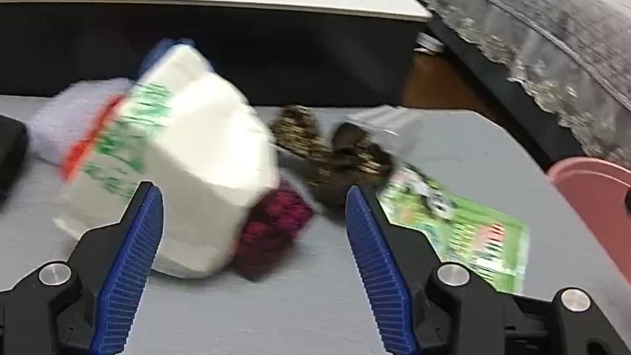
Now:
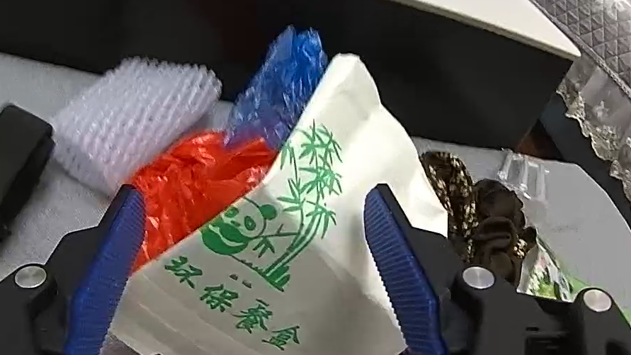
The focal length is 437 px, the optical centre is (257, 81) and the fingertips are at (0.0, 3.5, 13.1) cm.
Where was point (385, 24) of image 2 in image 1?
[276, 25]
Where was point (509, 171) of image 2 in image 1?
[373, 116]
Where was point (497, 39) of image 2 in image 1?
[362, 19]
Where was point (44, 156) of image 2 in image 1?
[23, 146]
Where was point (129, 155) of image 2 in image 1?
[80, 140]
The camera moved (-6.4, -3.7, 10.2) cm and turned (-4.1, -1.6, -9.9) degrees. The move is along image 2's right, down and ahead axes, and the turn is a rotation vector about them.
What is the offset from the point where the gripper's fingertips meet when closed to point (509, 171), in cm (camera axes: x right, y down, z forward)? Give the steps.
In image 1: (373, 116)
Lens distortion: too large to triangulate
Estimated depth ~ 28.6 cm
Right of the camera ~ 19.1 cm
Down from the camera ~ 6.8 cm
From the fingertips = (right, down, depth) - fingertips = (19.1, 6.8, 28.6) - (0.0, 3.5, 13.1) = (19.1, 3.3, 15.5) cm
Would the fingertips close on that exact spot? no
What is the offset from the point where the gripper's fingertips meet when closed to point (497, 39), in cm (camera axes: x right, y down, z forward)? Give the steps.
In image 1: (362, 19)
Lens distortion: too large to triangulate
Estimated depth ~ 25.0 cm
Right of the camera ~ 15.5 cm
Down from the camera ~ -2.7 cm
From the fingertips = (right, down, depth) - fingertips = (15.5, -2.7, 25.0) - (0.0, 3.5, 13.1) = (15.5, -6.2, 11.9) cm
Would the fingertips close on that exact spot? no
